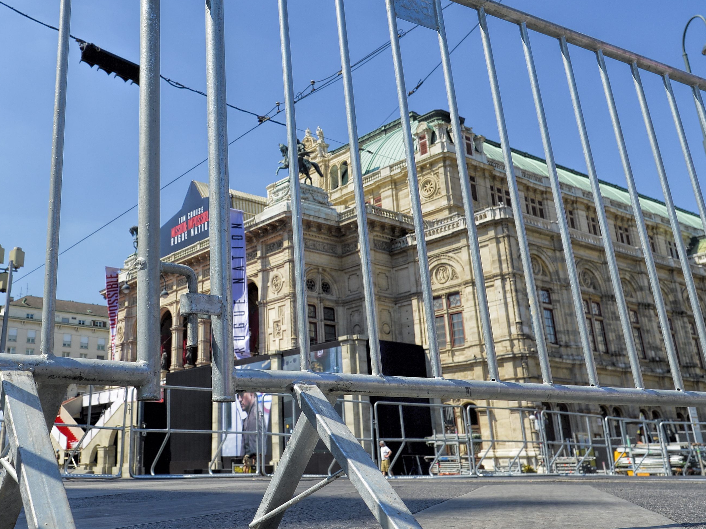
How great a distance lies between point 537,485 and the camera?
553 centimetres

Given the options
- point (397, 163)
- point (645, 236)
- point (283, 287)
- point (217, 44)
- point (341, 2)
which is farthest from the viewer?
point (397, 163)

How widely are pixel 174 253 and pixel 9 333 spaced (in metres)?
44.3

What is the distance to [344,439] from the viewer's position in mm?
1721

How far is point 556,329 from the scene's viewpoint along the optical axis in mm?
28910

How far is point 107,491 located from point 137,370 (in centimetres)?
327

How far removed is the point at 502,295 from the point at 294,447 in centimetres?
2604

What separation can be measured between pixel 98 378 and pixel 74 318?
81455 mm

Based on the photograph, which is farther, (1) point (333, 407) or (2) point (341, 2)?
(2) point (341, 2)

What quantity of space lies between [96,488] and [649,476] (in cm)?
851

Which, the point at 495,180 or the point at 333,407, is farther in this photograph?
the point at 495,180

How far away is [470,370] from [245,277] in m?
10.4

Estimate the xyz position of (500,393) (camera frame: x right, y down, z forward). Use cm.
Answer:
(54, 47, 247)

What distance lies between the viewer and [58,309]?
231ft

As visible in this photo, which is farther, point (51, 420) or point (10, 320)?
point (10, 320)

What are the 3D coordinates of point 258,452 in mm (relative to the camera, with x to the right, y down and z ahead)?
(-1399, 2774, 9989)

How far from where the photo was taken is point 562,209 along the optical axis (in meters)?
3.46

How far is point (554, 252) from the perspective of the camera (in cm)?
2973

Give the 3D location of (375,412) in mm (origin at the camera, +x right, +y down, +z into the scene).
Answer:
(403, 2667, 12228)

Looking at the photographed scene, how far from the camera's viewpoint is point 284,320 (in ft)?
91.2

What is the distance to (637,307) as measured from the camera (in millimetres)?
32909

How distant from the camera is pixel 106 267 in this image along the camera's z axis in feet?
95.9

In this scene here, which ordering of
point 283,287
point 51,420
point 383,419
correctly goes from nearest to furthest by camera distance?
point 51,420, point 383,419, point 283,287
